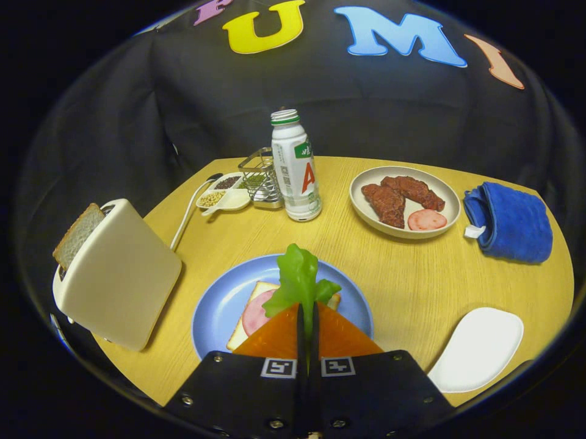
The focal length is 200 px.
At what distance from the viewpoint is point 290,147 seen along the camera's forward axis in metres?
0.255

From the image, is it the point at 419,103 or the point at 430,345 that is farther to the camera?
the point at 419,103

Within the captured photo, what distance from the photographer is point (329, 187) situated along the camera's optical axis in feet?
1.407

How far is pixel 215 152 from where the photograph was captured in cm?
75.7

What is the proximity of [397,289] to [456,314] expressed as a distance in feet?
0.305

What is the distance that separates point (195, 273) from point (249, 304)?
13.8 centimetres

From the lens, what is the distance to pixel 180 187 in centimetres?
58.6

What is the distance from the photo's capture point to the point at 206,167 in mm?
692

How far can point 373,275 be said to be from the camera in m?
0.234

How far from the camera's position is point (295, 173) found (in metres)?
0.282

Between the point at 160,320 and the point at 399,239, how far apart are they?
400mm

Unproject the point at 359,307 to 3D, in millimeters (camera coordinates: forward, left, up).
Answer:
(185, -69, -107)

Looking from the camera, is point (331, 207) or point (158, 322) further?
point (331, 207)

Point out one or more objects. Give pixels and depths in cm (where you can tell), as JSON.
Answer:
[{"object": "empty white tray", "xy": [478, 349]}, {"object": "cream toaster", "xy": [121, 277]}, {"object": "leafy greens", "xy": [298, 281]}, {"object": "blue plate", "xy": [215, 305], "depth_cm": 21.5}, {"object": "white bottle", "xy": [295, 167], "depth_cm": 27.6}, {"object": "wire rack", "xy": [261, 177]}]

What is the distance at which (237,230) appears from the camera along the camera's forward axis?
0.361 m

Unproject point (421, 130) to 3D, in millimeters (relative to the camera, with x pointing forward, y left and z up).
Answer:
(434, -362, 301)

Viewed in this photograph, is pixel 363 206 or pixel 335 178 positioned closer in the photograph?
pixel 363 206

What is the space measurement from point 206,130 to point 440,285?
0.894 metres
